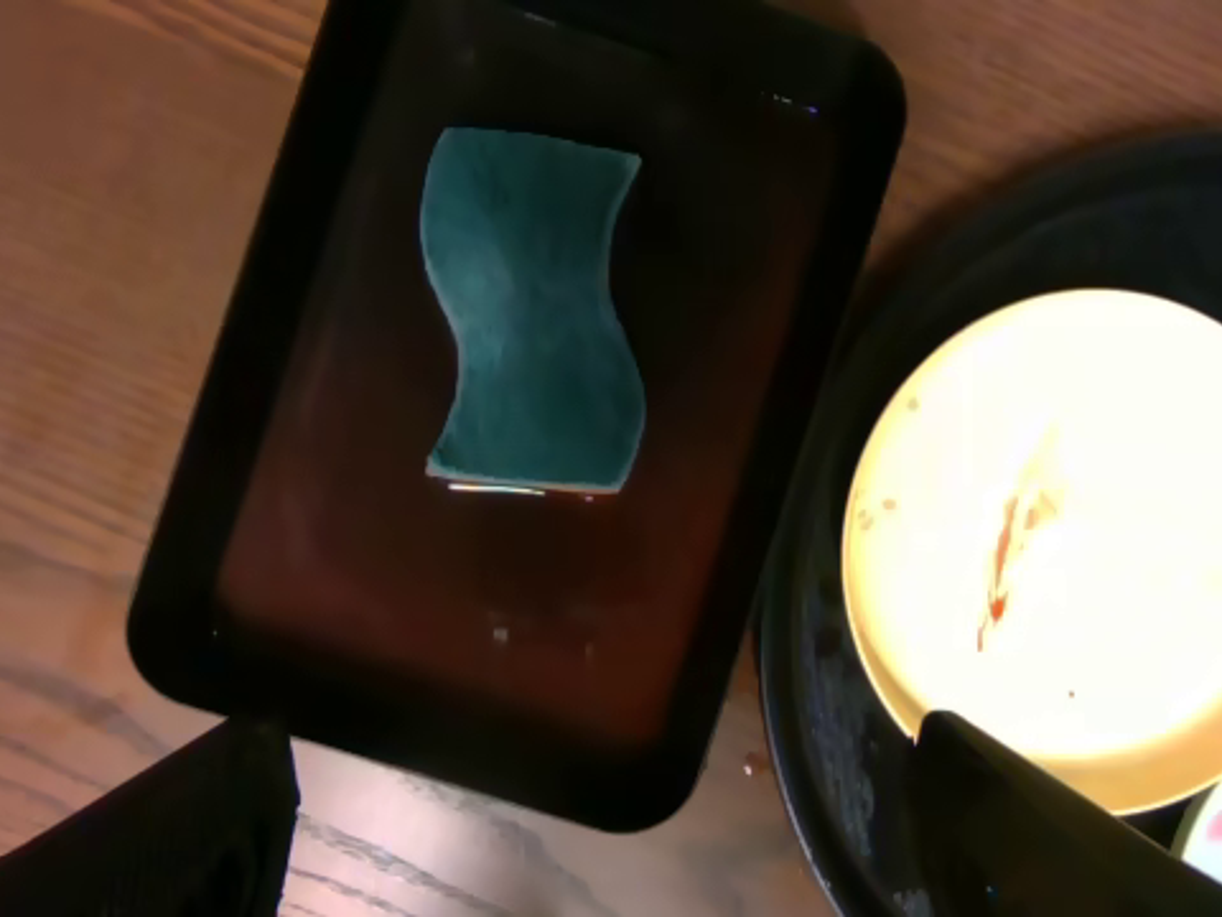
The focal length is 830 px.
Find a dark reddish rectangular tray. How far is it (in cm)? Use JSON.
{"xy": [291, 408], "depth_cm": 29.4}
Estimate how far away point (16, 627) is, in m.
0.289
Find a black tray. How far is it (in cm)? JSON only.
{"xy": [826, 686], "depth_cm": 30.3}
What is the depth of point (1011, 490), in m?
0.307
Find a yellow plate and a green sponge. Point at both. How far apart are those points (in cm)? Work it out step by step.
Yellow plate: pixel (1093, 536), depth ≈ 31.0 cm
Green sponge: pixel (525, 306), depth ≈ 27.2 cm
Gap across the image ≈ 22.5 cm
Depth gap = 31.0 - 27.2 = 3.8 cm
Distance = sqrt(gap across the image^2 + depth gap^2) = sqrt(22.5^2 + 3.8^2) = 22.8 cm
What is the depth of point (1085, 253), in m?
0.309
